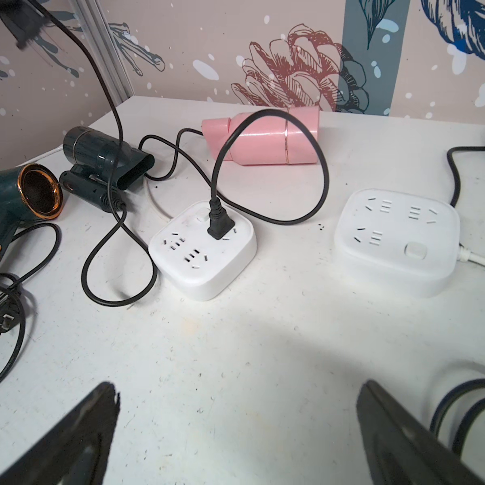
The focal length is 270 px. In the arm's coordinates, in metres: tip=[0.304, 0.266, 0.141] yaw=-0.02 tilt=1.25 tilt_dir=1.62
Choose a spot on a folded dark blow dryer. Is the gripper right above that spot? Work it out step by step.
Folded dark blow dryer: pixel (100, 164)
Going straight down, the gripper lands at: (273, 460)
Gap right in the image ~ -0.216 m
Gap up in the image ~ 0.311 m
Image right, in the arm's axes = (cos(yaw), sin(yaw)) = (cos(-0.02), sin(-0.02)) = (1.000, -0.020)
Image up, in the arm's axes = (-sin(yaw), cos(yaw)) = (0.020, 1.000)
Move = gap right * image right + gap up * image up = -0.216 * (1.000, -0.020) + 0.311 * (0.020, 1.000) = (-0.210, 0.315) m
Target = tip + move = (0.304, 0.266) + (-0.210, 0.315) = (0.094, 0.581) m
Length of the move = sqrt((-0.210)**2 + 0.315**2) = 0.379 m
Lined up (within 0.02 m)? 0.379 >= 0.02, so no
